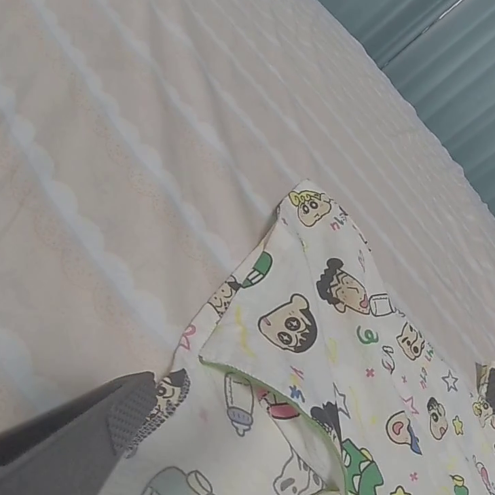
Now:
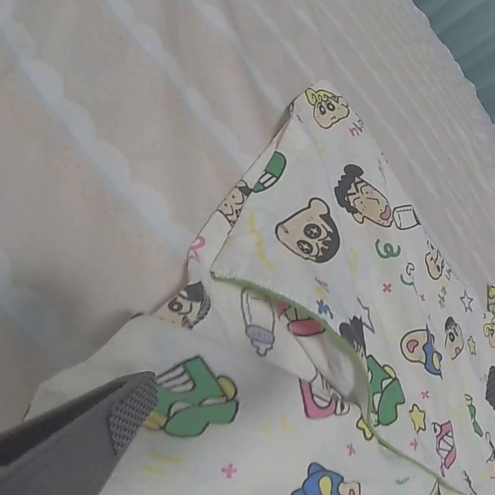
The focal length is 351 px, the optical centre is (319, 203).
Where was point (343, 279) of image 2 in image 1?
[319, 367]
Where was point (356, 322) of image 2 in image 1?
[330, 407]
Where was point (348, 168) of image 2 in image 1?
[330, 261]
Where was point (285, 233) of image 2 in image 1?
[267, 325]
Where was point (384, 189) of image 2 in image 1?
[363, 279]
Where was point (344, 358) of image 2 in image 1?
[318, 440]
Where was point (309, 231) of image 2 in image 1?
[290, 323]
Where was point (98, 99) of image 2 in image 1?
[107, 215]
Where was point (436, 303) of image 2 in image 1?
[417, 384]
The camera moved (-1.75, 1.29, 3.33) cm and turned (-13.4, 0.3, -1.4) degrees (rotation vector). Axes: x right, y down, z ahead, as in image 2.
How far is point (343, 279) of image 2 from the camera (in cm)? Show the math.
Same point in image 1: (319, 367)
Lens distortion: too large to triangulate
Depth by eye ≈ 21.9 cm
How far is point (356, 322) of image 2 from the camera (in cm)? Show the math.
Same point in image 1: (330, 407)
Lens distortion: too large to triangulate
Depth by eye ≈ 20.6 cm
